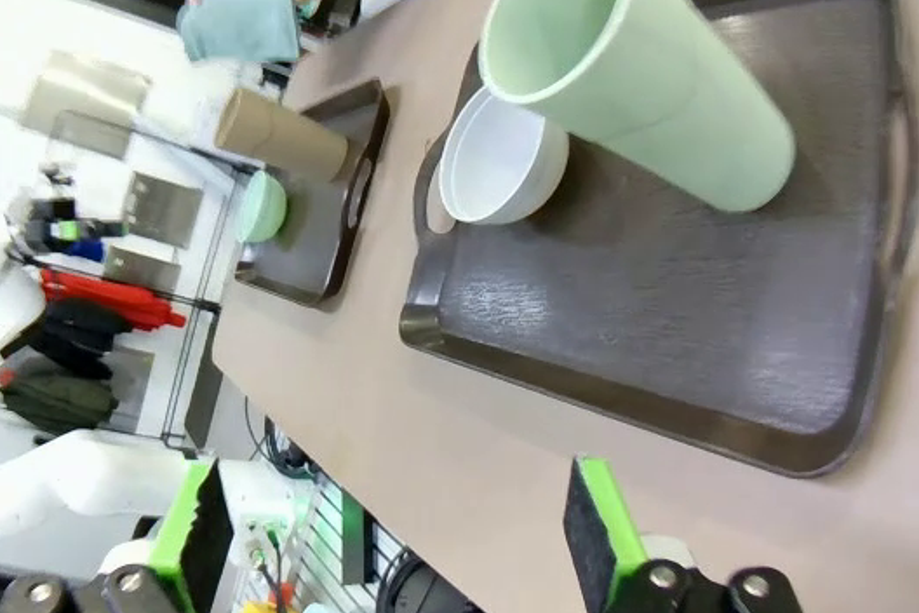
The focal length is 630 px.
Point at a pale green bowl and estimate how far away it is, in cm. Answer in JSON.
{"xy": [261, 215], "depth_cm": 89.4}
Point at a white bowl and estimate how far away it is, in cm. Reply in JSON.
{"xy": [505, 157], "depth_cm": 47.8}
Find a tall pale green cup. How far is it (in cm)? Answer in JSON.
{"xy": [547, 49], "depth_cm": 27.5}
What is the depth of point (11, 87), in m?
3.505
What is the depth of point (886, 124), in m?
0.232
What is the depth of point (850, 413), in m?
0.227
